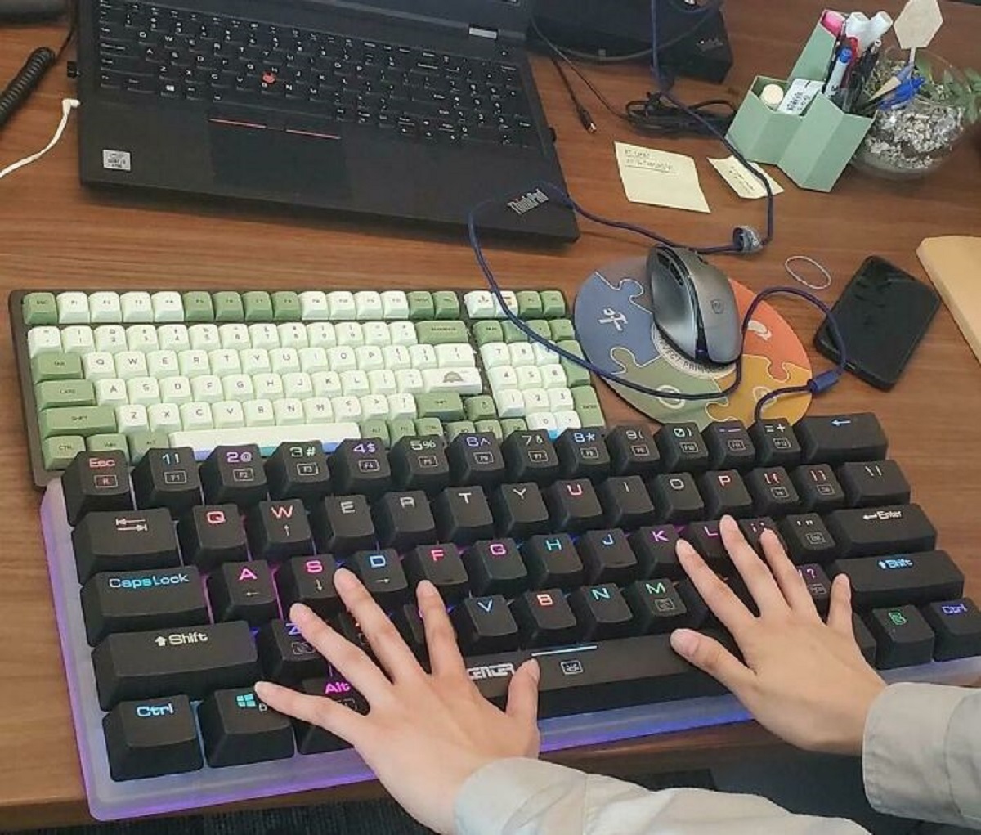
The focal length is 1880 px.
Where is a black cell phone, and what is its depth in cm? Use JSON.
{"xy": [880, 322], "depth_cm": 145.4}
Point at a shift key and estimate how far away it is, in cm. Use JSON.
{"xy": [175, 662], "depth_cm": 104.3}
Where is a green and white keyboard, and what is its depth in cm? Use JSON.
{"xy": [289, 369], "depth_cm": 120.8}
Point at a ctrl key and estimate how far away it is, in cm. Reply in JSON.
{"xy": [151, 739], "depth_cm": 101.7}
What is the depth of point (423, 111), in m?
1.412
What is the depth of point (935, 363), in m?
1.456
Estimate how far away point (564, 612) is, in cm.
113.8
